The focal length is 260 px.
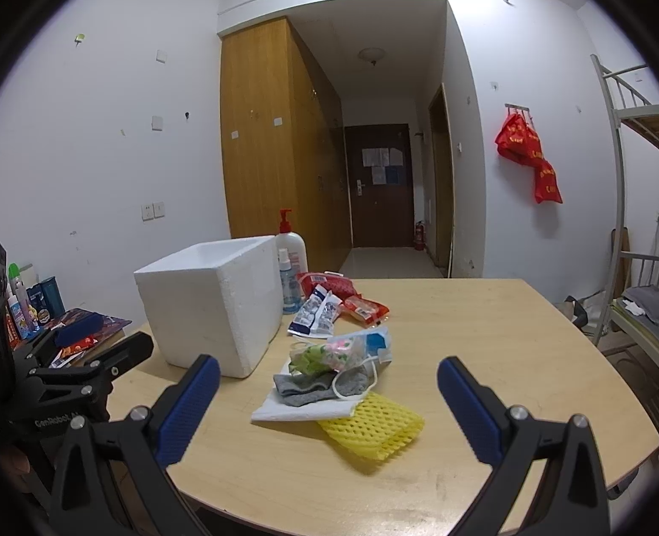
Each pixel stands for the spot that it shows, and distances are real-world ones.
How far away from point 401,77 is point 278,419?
3842mm

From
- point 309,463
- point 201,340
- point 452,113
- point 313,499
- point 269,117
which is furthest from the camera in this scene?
point 452,113

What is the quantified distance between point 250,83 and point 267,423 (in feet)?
7.00

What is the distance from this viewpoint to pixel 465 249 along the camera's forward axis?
76.32 inches

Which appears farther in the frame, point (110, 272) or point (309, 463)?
point (110, 272)

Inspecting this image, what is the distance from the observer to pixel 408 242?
13.657ft

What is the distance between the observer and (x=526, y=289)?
1.662 feet

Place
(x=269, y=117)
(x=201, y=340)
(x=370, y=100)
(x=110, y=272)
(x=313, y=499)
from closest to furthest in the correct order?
(x=313, y=499), (x=201, y=340), (x=110, y=272), (x=269, y=117), (x=370, y=100)

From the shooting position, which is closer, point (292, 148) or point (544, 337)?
point (544, 337)

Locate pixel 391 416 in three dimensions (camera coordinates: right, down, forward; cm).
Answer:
(5.7, 13.7, 20.8)

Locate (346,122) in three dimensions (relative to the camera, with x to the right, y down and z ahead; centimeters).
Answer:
(28.6, -240.0, 380.6)

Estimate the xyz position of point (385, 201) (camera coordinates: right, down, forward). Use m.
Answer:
(0.905, -1.089, 4.064)

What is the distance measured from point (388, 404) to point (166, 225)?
4.933 feet

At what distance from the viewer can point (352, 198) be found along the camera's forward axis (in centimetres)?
417.0

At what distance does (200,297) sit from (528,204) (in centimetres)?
187.2

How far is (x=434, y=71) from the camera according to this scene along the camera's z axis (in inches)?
79.26

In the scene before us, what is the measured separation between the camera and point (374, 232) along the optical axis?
167.00 inches

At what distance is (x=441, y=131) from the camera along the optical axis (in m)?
2.52

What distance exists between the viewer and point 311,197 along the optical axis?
83.47 inches

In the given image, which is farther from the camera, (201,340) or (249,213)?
(249,213)

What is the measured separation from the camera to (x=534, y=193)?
1278mm

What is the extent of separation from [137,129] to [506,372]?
5.583 ft

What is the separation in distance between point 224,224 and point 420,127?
3.25m
